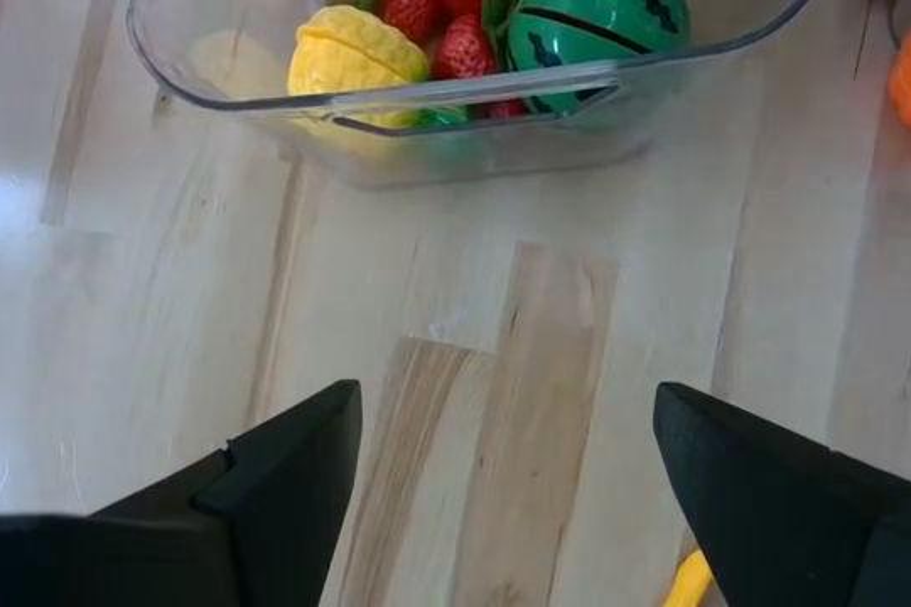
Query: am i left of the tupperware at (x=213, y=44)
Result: Nope.
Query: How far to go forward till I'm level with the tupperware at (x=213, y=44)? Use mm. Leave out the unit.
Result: 178
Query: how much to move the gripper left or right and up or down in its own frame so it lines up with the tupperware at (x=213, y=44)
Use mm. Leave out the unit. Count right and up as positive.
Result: [-124, 84]
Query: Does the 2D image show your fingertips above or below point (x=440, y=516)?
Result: Above.
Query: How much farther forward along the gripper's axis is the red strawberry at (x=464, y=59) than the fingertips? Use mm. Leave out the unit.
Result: 125
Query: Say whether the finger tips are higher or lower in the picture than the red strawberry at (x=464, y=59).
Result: Lower.
